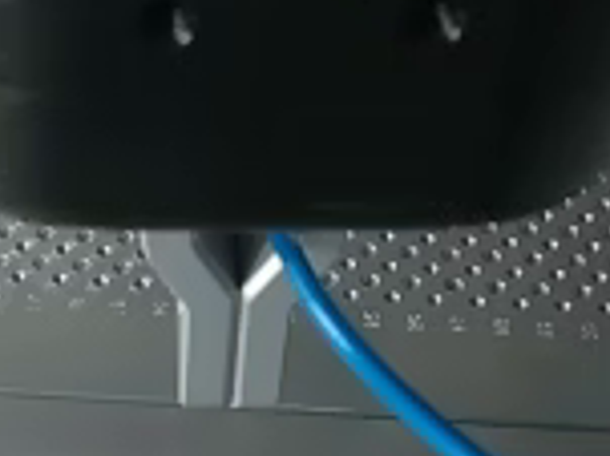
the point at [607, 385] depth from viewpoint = 57.3 cm
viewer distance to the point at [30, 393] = 53.0 cm
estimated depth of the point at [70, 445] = 51.3 cm
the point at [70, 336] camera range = 55.6 cm
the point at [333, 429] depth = 53.7 cm
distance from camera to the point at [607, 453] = 54.6 cm
